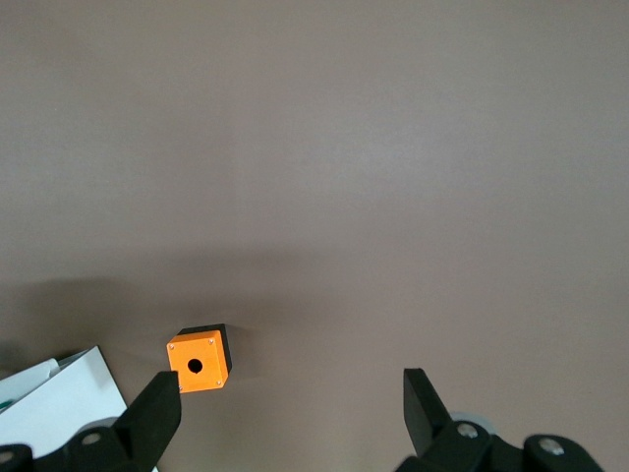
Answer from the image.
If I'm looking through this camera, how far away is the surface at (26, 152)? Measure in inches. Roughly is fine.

Around 23 inches

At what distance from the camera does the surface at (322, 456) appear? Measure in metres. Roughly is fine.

Around 0.64 metres

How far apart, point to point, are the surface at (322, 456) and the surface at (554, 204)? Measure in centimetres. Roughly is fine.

Around 56 centimetres

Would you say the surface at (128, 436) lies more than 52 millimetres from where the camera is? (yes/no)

Yes

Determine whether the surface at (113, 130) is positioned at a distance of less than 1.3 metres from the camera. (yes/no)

Yes

